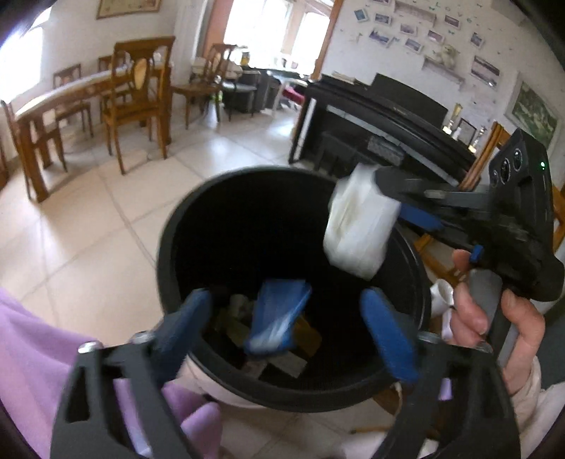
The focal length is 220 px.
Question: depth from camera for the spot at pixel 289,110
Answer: I'd estimate 313 cm.

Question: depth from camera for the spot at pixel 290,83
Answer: I'd estimate 236 cm.

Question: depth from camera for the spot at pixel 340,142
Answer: I'd estimate 119 cm.

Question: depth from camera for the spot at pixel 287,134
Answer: I'd estimate 232 cm.

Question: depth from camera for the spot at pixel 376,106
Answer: I'd estimate 119 cm.

